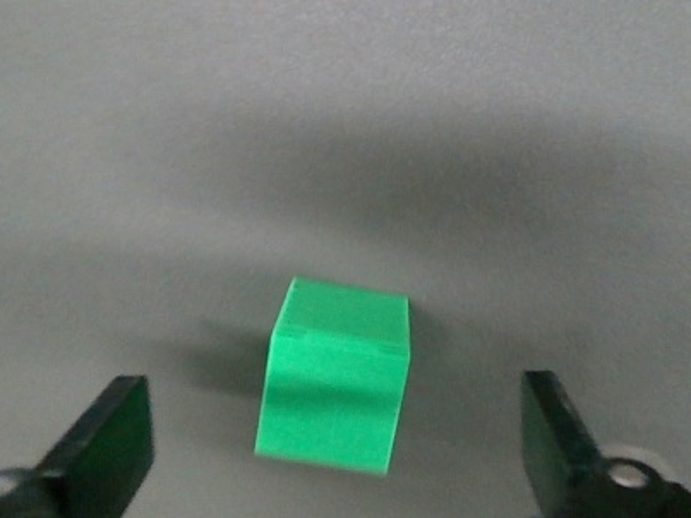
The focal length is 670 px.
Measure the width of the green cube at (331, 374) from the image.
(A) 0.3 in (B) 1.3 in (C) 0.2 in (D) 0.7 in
B
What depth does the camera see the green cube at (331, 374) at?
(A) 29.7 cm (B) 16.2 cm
B
